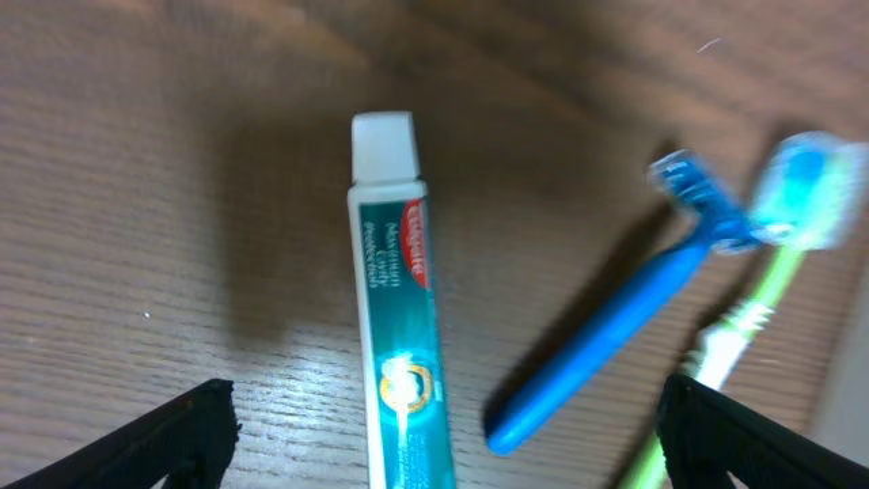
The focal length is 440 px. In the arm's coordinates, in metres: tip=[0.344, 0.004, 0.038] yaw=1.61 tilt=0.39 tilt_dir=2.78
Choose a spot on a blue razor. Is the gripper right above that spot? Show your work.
Blue razor: pixel (723, 231)
Where the gripper would land: (417, 353)
Offset right in the image ≈ 0.104 m
Offset up in the image ≈ 0.034 m
Image right, in the arm's axes = (cos(yaw), sin(yaw)) = (cos(1.61), sin(1.61)) = (-0.039, 0.999)
Image up, in the arm's axes = (-sin(yaw), cos(yaw)) = (-0.999, -0.039)
Move = offset right × image right + offset up × image up = 0.104 × (-0.039, 0.999) + 0.034 × (-0.999, -0.039) = (-0.038, 0.103) m
New position = tip + move = (0.344, 0.004) + (-0.038, 0.103) = (0.306, 0.107) m
Distance to move = √((-0.038)² + 0.103²) = 0.110 m
Lined up (within 0.02 m)? 0.110 ≥ 0.02, so no
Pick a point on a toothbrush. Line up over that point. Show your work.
Toothbrush: pixel (807, 205)
Where the gripper would land: (417, 353)
Offset right in the image ≈ 0.129 m
Offset up in the image ≈ 0.042 m
Image right, in the arm's axes = (cos(yaw), sin(yaw)) = (cos(1.61), sin(1.61)) = (-0.039, 0.999)
Image up, in the arm's axes = (-sin(yaw), cos(yaw)) = (-0.999, -0.039)
Move = offset right × image right + offset up × image up = 0.129 × (-0.039, 0.999) + 0.042 × (-0.999, -0.039) = (-0.047, 0.127) m
New position = tip + move = (0.344, 0.004) + (-0.047, 0.127) = (0.297, 0.131) m
Distance to move = √((-0.047)² + 0.127²) = 0.135 m
Lined up before the move (within 0.02 m)? 0.135 ≥ 0.02, so no
